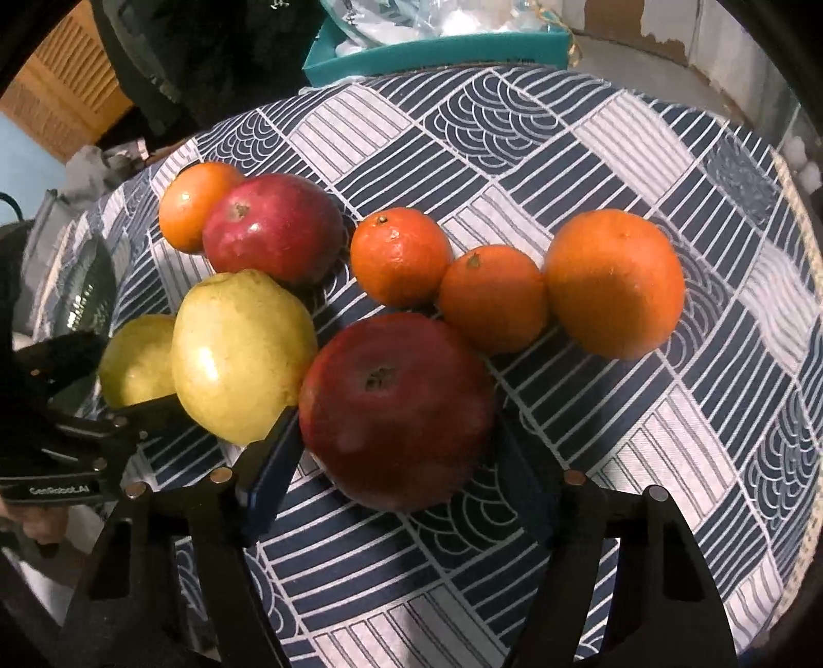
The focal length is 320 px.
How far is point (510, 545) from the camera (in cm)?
10.7
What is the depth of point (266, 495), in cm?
7.2
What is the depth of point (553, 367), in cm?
13.0
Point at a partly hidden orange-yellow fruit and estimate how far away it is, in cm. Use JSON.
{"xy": [401, 251], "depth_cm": 12.4}
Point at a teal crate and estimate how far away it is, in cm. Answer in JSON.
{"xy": [324, 68], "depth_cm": 29.1}
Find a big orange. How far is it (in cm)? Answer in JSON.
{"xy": [186, 202], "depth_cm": 14.5}
